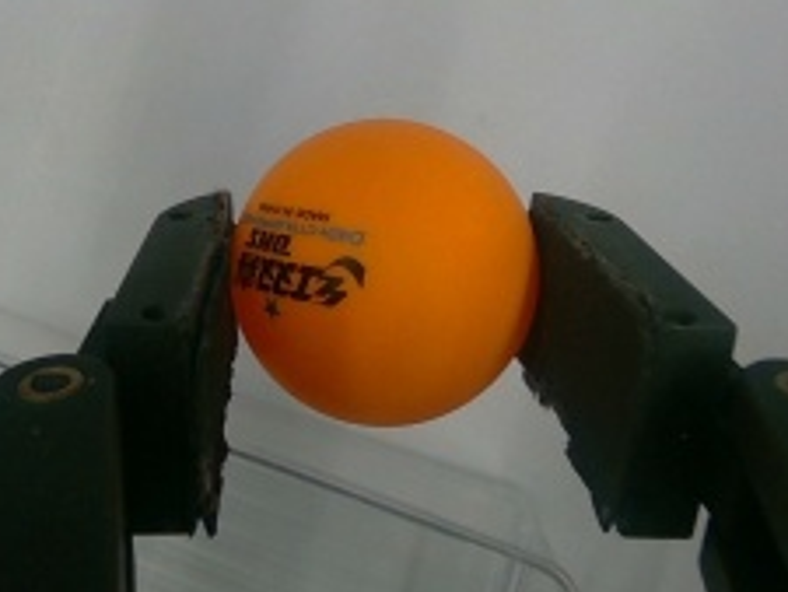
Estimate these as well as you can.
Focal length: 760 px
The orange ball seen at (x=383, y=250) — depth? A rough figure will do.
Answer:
Around 0.07 m
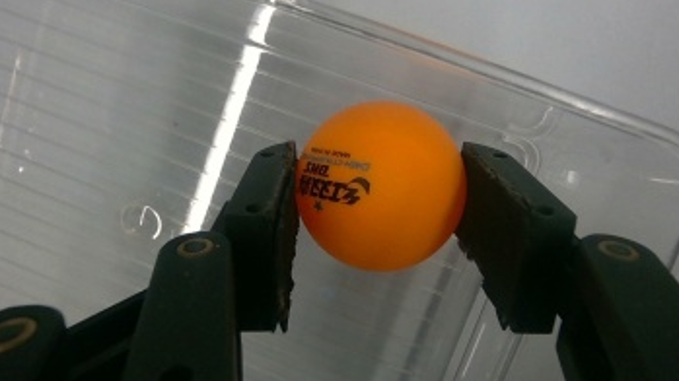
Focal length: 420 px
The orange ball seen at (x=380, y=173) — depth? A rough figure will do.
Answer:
Around 0.07 m
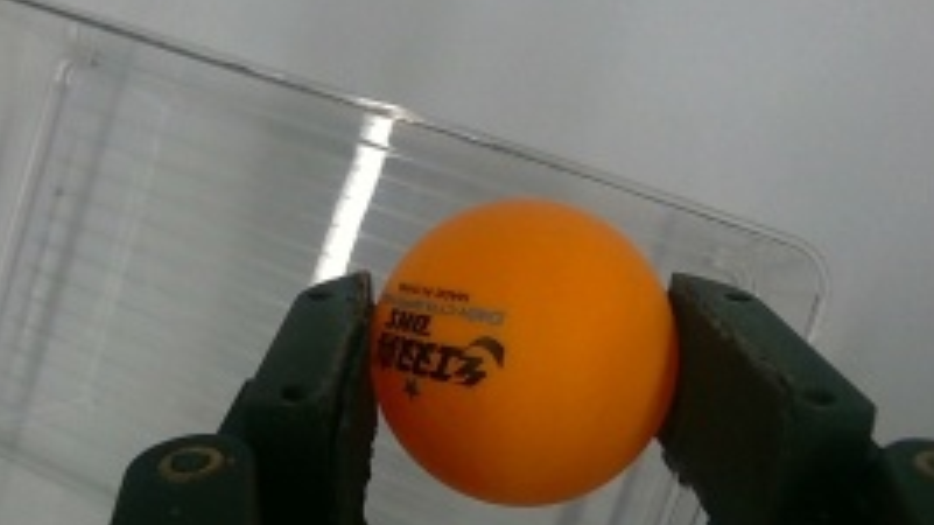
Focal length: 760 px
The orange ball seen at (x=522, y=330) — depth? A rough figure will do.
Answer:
Around 0.07 m
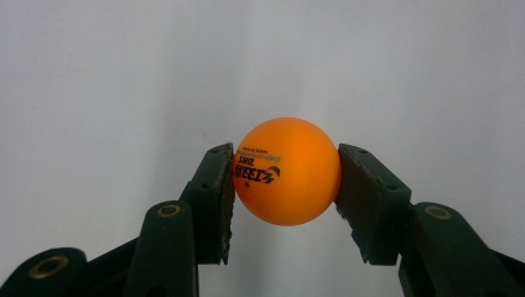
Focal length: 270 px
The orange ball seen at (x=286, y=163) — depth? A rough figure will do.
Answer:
Around 0.07 m
